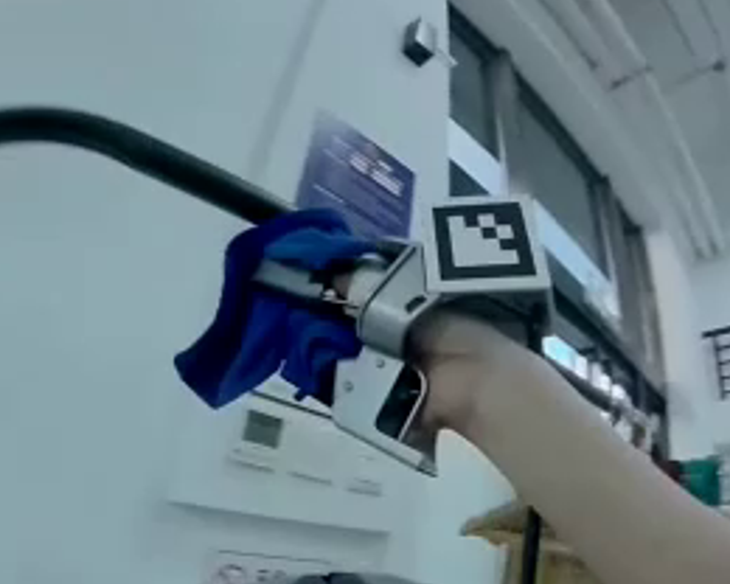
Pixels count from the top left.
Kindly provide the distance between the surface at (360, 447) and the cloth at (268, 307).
Straight-line distance, the surface at (360, 447) to the cloth at (268, 307): 0.517 m.
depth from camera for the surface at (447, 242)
The scene depth at the surface at (447, 242) is 0.243 m.
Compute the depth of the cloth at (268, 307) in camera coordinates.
The z-distance from the camera to the cloth at (268, 307) is 0.293 m.
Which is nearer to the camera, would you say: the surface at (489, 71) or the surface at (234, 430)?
Between the surface at (234, 430) and the surface at (489, 71), the nearer to the camera turns out to be the surface at (234, 430).
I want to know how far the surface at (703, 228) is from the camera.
The surface at (703, 228) lies at roughly 4.466 m from the camera.
